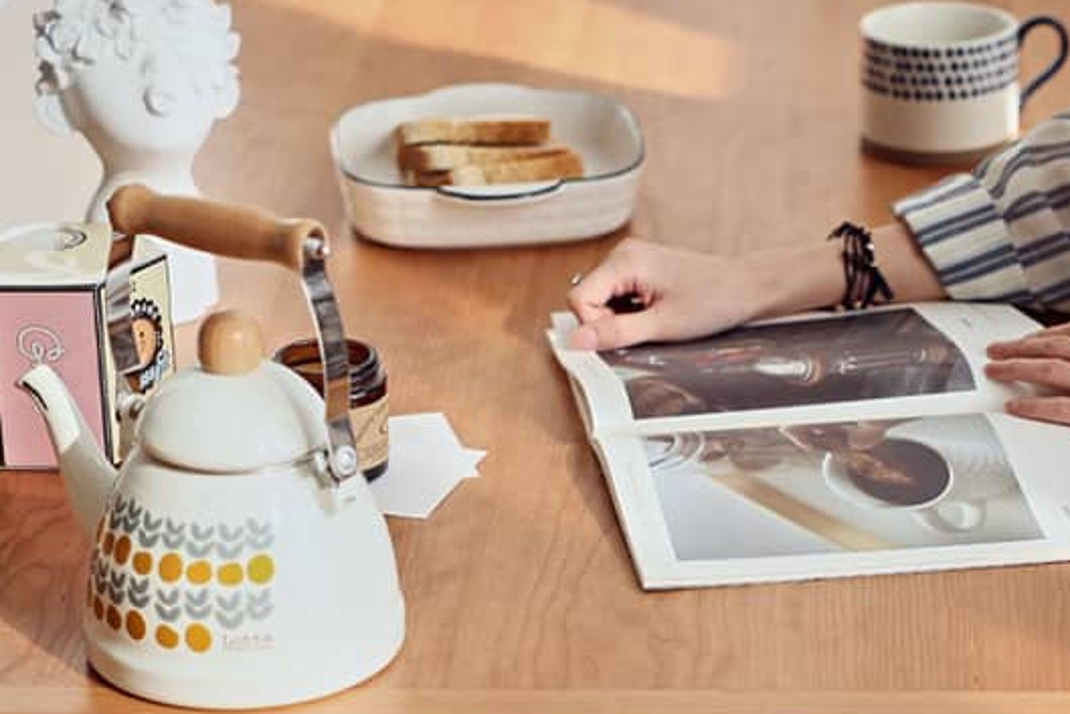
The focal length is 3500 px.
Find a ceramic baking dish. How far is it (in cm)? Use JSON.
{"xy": [490, 203], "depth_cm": 214.4}
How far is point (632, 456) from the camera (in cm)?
185.9
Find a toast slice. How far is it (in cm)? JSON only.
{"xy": [504, 170], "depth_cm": 217.1}
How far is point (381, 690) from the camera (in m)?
1.677
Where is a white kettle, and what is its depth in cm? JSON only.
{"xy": [231, 502], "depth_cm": 161.7}
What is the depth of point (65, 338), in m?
1.836
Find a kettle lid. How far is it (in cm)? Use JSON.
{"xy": [233, 407], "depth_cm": 161.8}
